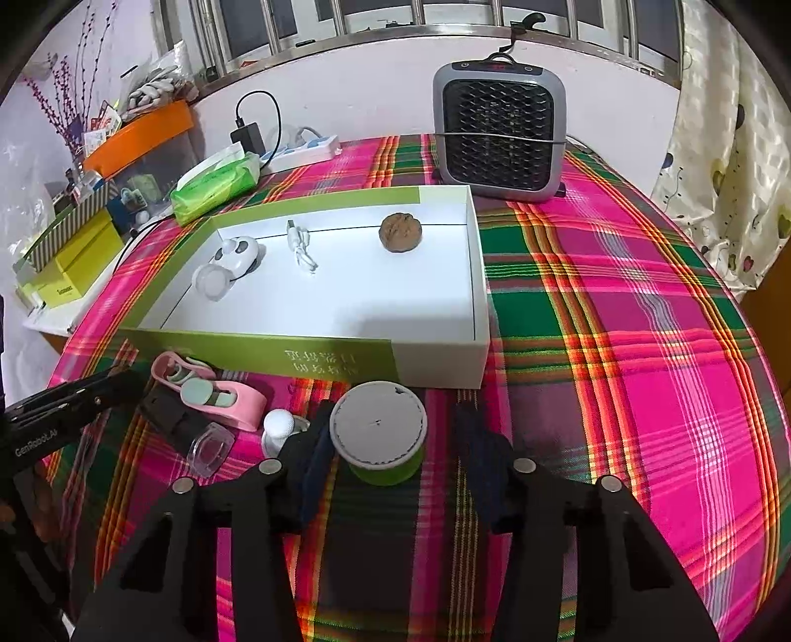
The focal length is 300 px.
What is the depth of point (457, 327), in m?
0.161
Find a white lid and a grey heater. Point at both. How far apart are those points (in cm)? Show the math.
White lid: pixel (378, 431), depth ≈ 9.9 cm
Grey heater: pixel (499, 133), depth ≈ 20.2 cm
Difference in the image plane ≈ 21.9 cm
Depth difference = 20.2 - 9.9 = 10.3 cm
Straight-line distance = √(difference in the image plane² + depth difference²) = √(21.9² + 10.3²) = 24.2 cm
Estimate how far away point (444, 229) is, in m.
0.222
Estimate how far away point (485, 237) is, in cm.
21.6
